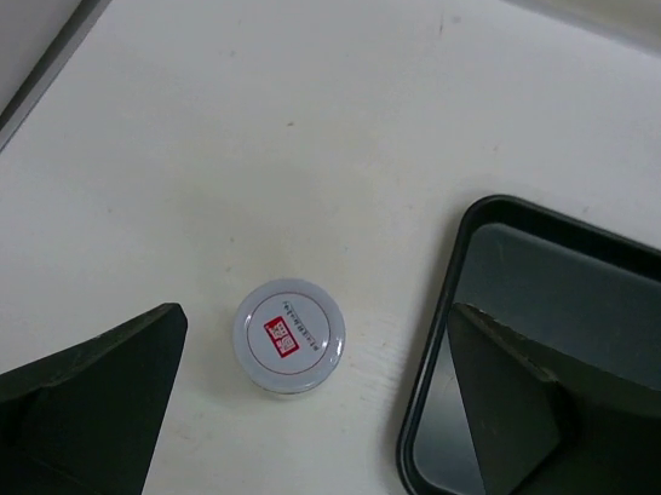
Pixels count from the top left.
**Report the depth value at the spot at (191, 295). Reply in plain English.**
From the lens, the spot at (191, 295) is about 348 mm away.

**Report the point-to-point distance between the spot at (258, 45) and the spot at (38, 27). Reply in plain English.**
The spot at (258, 45) and the spot at (38, 27) sit about 207 mm from each other.

**Estimate how far from the lens the spot at (67, 65) is. Reply in plain English.**
The camera's distance to the spot at (67, 65) comes out to 409 mm.

**The spot at (191, 295) is how far from the spot at (27, 114)? Reply in plain English.**
distance from the spot at (27, 114) to the spot at (191, 295) is roughly 213 mm

**Are the camera and the spot at (38, 27) less than 1000 mm apart? Return a boolean.**
true

**Measure the spot at (396, 122) to the spot at (67, 65), straight line. Reply in plain English.**
distance from the spot at (396, 122) to the spot at (67, 65) is roughly 289 mm

**Which is nearest the camera out of the spot at (287, 306) and the spot at (396, 122)? Reply in plain English.**
Of the spot at (287, 306) and the spot at (396, 122), nearest the camera position is the spot at (287, 306).

